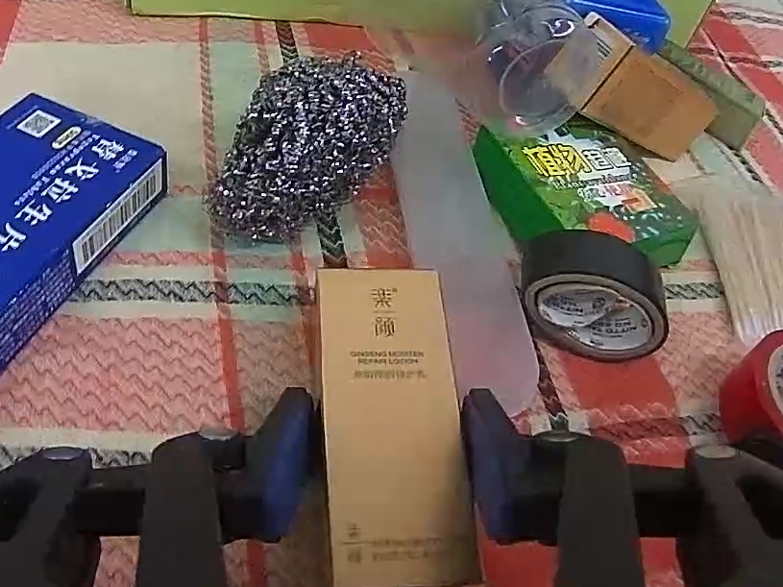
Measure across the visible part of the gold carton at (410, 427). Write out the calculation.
Physical size ~ 2.6 cm
Opposite edges: (324, 433), (460, 424)
Size in pixels = sqrt((460 - 324)**2 + (433 - 424)**2) = 136 px
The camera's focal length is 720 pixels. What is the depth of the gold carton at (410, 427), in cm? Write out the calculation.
Distance from the camera = focal length * physical size / size in pixels = 720 * 2.6 / 136 = 13.8 cm
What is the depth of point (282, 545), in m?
0.14
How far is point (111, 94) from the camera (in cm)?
23.5
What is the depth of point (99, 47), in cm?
25.2
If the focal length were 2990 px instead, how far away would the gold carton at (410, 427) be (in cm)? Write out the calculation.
Distance from the camera = focal length * physical size / size in pixels = 2990 * 2.6 / 136 = 57.2 cm
